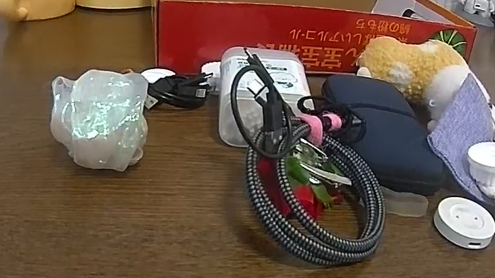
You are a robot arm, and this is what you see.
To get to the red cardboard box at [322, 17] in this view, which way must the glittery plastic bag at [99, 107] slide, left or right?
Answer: right
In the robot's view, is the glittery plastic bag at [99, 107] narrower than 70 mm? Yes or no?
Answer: yes
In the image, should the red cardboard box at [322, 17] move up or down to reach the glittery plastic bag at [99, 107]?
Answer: down
